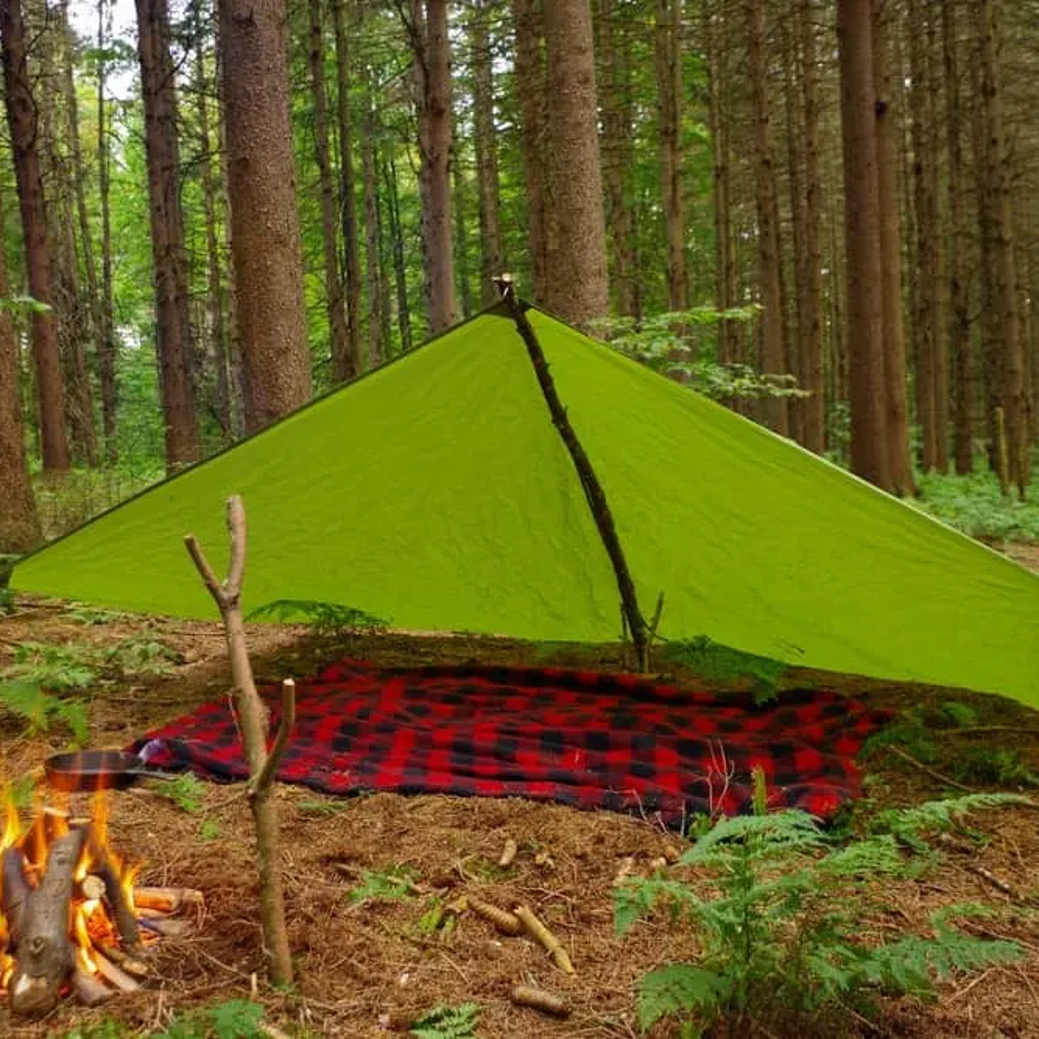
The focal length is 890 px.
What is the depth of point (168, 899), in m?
1.958
